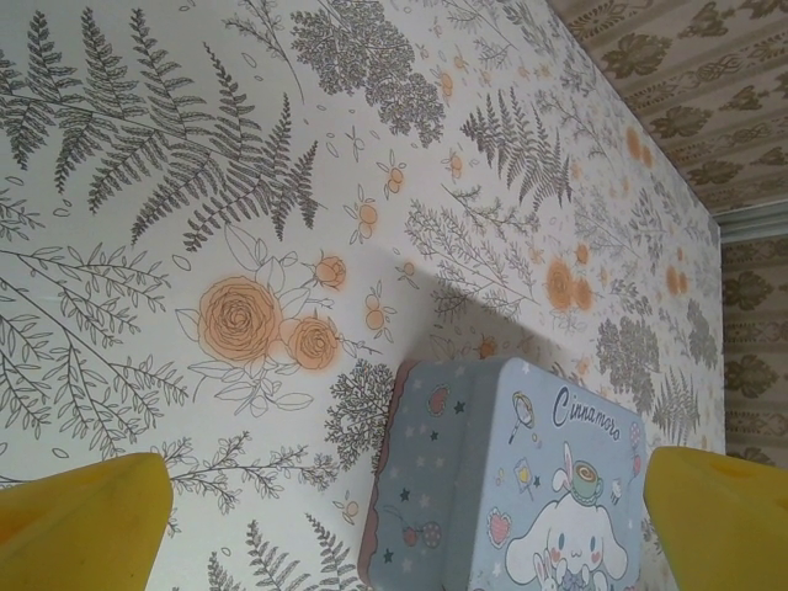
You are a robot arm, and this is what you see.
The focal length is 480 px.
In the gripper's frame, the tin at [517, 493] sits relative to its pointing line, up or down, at 110 mm down.
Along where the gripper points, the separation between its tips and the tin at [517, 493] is 93 mm.
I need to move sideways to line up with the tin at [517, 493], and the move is 54 mm to the right.
